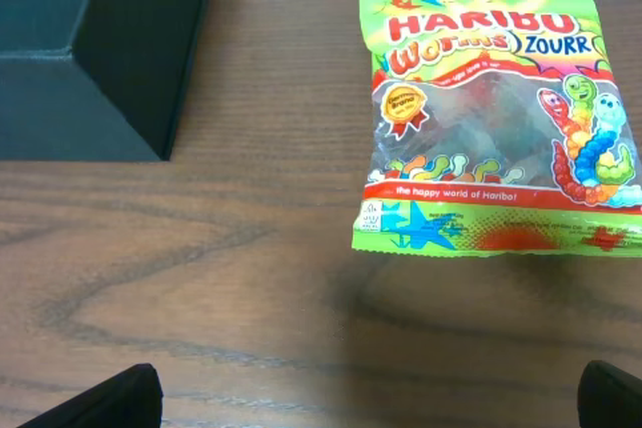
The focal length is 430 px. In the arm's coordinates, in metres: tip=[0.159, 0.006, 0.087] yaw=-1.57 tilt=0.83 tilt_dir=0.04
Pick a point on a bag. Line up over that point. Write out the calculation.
Bag: pixel (505, 175)
Spot straight below the gripper: (372, 409)
Offset right in the image ~ 0.060 m
Offset up in the image ~ 0.098 m
Image right, in the arm's axes = (cos(yaw), sin(yaw)) = (cos(-1.57), sin(-1.57)) = (0.001, -1.000)
Image up, in the arm's axes = (-sin(yaw), cos(yaw)) = (1.000, 0.001)
Move = offset right * image right + offset up * image up = 0.060 * (0.001, -1.000) + 0.098 * (1.000, 0.001) = (0.098, -0.060) m
Target = tip + move = (0.159, 0.006) + (0.098, -0.060) = (0.257, -0.054) m
Length of the move = sqrt(0.098**2 + (-0.060)**2) = 0.115 m
Lined up before the move (within 0.02 m)? 0.115 >= 0.02, so no
